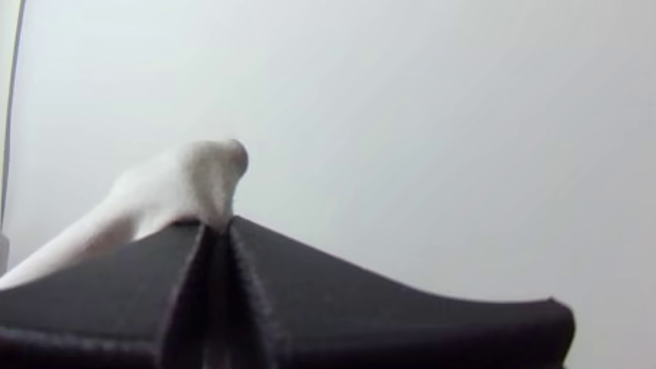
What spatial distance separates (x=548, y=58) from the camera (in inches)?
18.83

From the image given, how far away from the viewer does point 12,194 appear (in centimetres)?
103.8

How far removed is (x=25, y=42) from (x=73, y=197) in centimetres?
40.4

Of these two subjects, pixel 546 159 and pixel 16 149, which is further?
pixel 16 149

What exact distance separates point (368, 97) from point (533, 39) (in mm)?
205

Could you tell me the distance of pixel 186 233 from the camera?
91mm

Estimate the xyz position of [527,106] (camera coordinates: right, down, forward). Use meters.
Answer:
(0.215, -0.073, 0.495)

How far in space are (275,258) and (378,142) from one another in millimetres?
514

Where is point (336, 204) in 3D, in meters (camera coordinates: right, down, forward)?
(0.011, 0.025, 0.617)

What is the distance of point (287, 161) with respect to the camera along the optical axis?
0.644 m

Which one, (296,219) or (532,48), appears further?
(296,219)

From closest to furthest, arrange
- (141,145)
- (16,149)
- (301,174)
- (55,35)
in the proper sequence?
1. (301,174)
2. (141,145)
3. (55,35)
4. (16,149)

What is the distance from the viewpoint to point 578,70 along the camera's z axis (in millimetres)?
464

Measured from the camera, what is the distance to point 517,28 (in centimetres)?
48.9

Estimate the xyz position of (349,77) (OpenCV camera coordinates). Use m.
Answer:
(0.028, -0.127, 0.589)

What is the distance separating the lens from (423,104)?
549 mm

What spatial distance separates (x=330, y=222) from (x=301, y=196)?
0.052 m

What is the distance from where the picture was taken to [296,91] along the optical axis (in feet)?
2.054

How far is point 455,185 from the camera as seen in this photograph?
54.3 cm

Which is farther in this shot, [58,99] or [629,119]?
[58,99]

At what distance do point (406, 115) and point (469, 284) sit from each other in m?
0.207

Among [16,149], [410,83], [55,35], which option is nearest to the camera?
[410,83]

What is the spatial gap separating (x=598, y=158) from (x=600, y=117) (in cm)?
4.1
